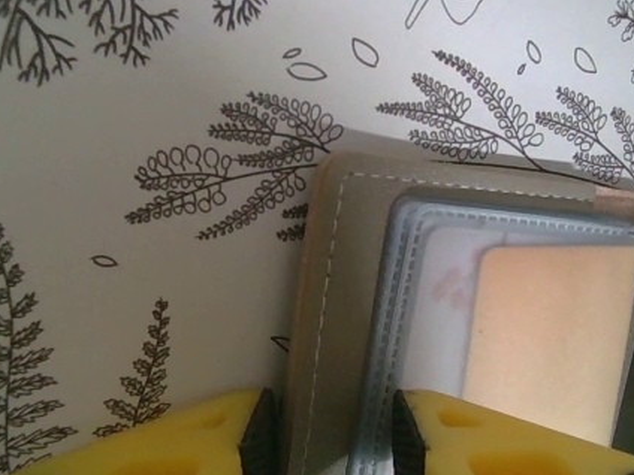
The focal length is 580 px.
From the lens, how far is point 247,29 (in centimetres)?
8.1

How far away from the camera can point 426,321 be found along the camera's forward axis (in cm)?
9.5

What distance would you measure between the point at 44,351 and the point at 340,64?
59 millimetres

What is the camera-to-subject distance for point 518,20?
0.10m

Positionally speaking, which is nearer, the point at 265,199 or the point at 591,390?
the point at 265,199

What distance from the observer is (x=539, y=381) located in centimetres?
10.7

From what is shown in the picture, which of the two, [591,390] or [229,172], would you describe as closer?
[229,172]

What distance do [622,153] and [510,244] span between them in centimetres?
4.1

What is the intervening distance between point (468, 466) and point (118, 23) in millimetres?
69

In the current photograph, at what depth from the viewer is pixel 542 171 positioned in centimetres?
10.9

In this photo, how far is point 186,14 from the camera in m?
0.08

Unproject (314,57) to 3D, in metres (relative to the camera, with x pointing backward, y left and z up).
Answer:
(-0.086, 0.000, 0.027)

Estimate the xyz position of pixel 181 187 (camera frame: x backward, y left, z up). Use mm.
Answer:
(-82, 19, 7)

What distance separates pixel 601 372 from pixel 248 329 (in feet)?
0.23

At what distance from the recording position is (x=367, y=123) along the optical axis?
9.2cm

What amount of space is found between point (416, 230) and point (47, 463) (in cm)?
5.9

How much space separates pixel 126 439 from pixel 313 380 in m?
0.03

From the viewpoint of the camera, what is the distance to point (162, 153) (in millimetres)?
80

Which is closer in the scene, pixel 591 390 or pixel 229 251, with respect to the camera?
pixel 229 251

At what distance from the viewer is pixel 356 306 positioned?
0.09 meters

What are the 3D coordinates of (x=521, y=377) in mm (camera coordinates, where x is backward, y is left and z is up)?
(-105, -36, -25)
